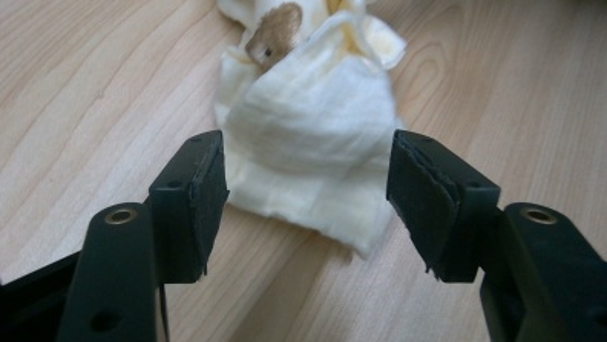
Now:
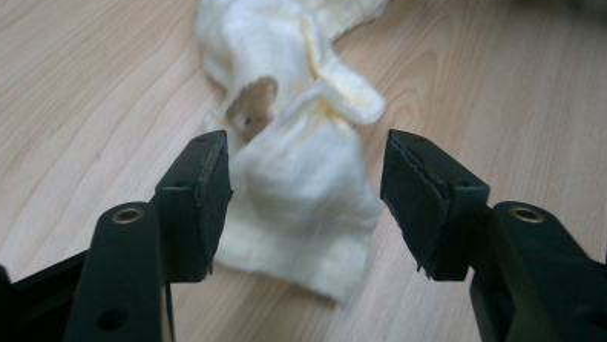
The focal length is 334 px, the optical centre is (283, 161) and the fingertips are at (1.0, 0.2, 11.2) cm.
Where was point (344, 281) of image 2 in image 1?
[367, 231]
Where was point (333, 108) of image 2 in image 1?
[356, 43]
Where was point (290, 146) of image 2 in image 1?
[314, 76]
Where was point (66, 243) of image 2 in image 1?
[65, 183]
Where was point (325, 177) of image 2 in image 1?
[353, 111]
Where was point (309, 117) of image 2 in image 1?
[334, 47]
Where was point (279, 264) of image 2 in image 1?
[298, 208]
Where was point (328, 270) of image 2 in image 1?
[351, 218]
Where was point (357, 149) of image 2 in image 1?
[387, 85]
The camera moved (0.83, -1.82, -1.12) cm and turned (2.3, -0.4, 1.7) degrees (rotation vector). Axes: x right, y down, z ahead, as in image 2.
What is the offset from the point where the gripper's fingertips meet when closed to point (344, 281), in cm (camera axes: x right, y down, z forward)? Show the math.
Match in image 1: (367, 231)
Lens distortion: small
With the camera's turn undone = (367, 231) rotated by (-2.3, 0.4, -1.7) degrees = (373, 243)
Parallax in y = 243 - 281 = -38 px
Pixels from centre = 243 - 161 = 82 px
Depth = (focal length * move down - pixels from centre * move ahead) / parallax = (334 * (-1.82) - 82 * (-1.12)) / (-38) = (-607.88 - (-91.84)) / (-38) = -516.04 / (-38) = 13.6 cm
Right of the camera = (x - centre x) * depth / focal length = (344 - 283) * 13.6 / 334 = 2.5 cm
Down from the camera = (y - centre y) * depth / focal length = (281 - 161) * 13.6 / 334 = 4.9 cm
From the fingertips = (right, down, depth) - fingertips = (2.5, 4.9, 13.6) - (1.0, 0.2, 11.2) = (1.5, 4.7, 2.4) cm
Between the fingers? no
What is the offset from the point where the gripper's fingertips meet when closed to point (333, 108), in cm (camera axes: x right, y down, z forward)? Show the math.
Match in image 1: (356, 43)
Lens distortion: small
With the camera's turn undone = (356, 43) rotated by (-2.3, 0.4, -1.7) degrees = (354, 56)
Parallax in y = 56 - 108 = -52 px
Pixels from centre = 56 - 161 = -105 px
Depth = (focal length * move down - pixels from centre * move ahead) / parallax = (334 * (-1.82) - (-105) * (-1.12)) / (-52) = (-607.88 - 117.6) / (-52) = -725.48 / (-52) = 14.0 cm
Right of the camera = (x - centre x) * depth / focal length = (333 - 283) * 14.0 / 334 = 2.1 cm
Down from the camera = (y - centre y) * depth / focal length = (108 - 161) * 14.0 / 334 = -2.2 cm
From the fingertips = (right, down, depth) - fingertips = (2.1, -2.2, 14.0) - (1.0, 0.2, 11.2) = (1.1, -2.4, 2.8) cm
Between the fingers? no
